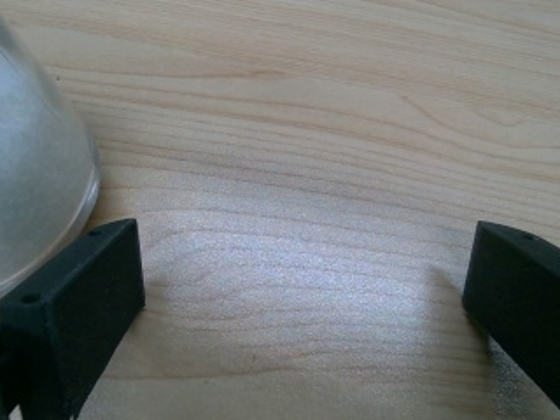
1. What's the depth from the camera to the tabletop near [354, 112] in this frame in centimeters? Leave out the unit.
17.6
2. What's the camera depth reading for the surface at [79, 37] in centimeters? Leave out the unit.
19.1
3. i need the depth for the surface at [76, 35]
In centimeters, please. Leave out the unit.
19.2
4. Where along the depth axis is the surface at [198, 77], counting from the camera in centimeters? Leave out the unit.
18.2
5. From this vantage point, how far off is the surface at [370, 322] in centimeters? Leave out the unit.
13.2
